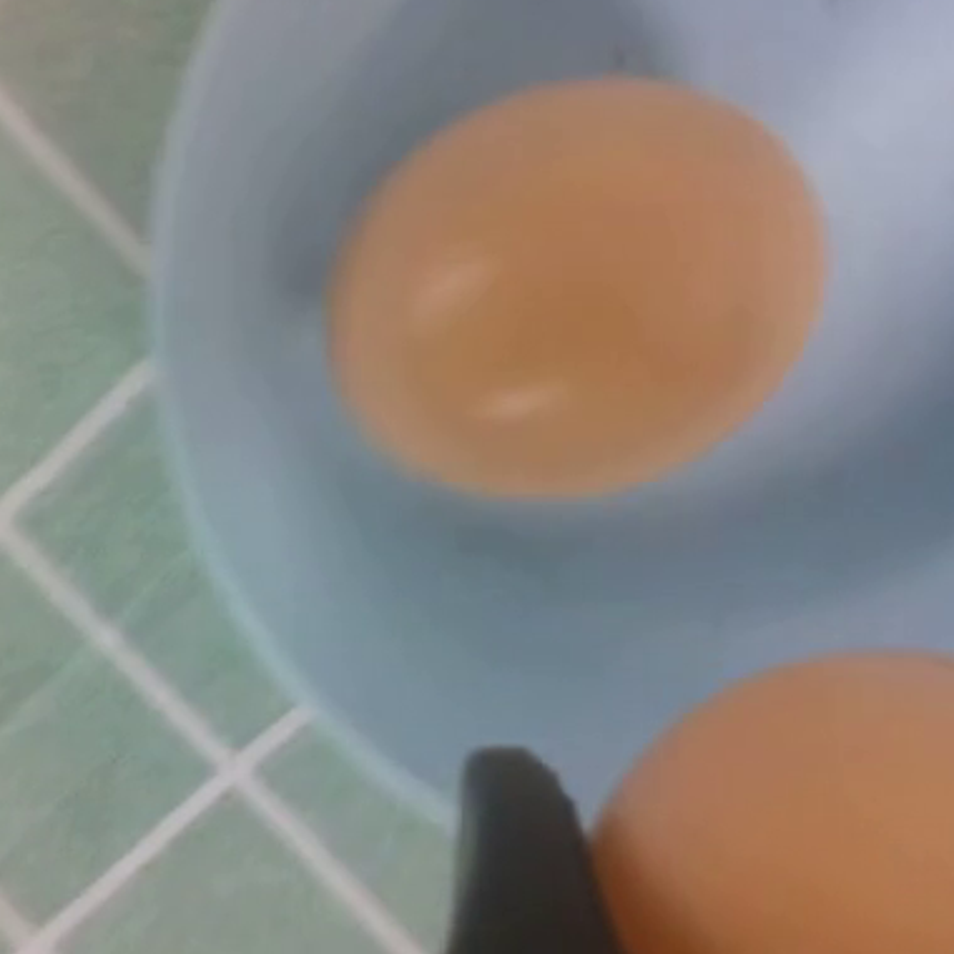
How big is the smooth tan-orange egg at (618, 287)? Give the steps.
Actual size ≈ 5.4 cm
Edge pixels: (335, 287), (819, 287)
Size in the image = 819 - 335 = 484 px
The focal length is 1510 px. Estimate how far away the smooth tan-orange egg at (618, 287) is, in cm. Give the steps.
Distance = focal length × actual size / size in the image = 1510 × 5.4 / 484 = 16.8 cm
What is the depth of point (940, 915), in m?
0.095
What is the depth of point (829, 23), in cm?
18.0
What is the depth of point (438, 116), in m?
0.186
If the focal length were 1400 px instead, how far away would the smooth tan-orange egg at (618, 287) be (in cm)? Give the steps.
Distance = focal length × actual size / size in the image = 1400 × 5.4 / 484 = 15.6 cm
